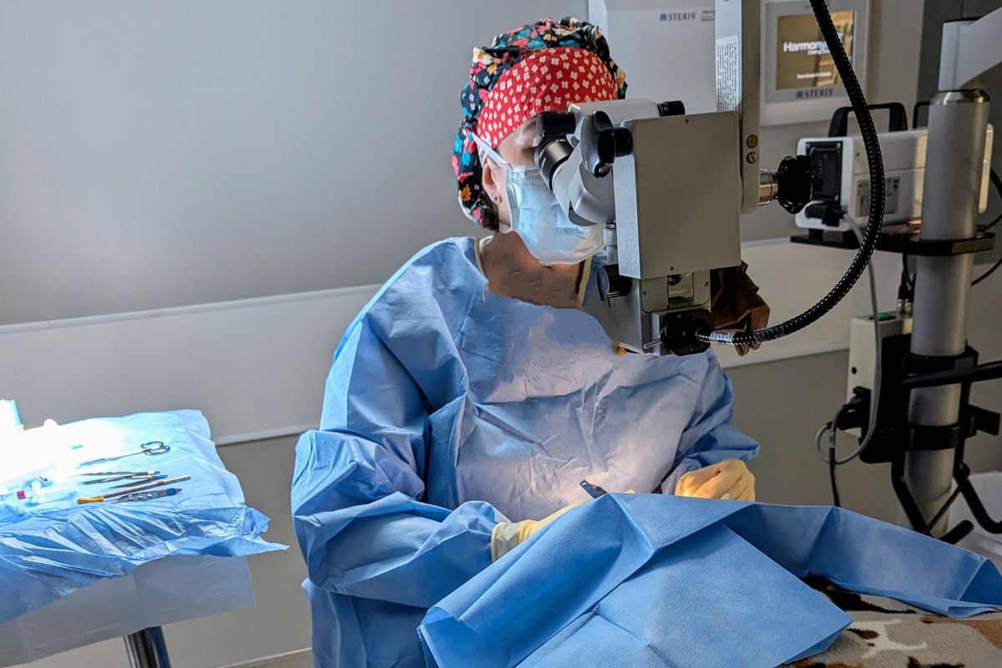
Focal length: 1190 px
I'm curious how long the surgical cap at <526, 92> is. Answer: 0.31 metres.
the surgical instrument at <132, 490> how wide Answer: 0.01 metres.
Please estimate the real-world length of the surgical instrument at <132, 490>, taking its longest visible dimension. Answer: 0.17 metres.
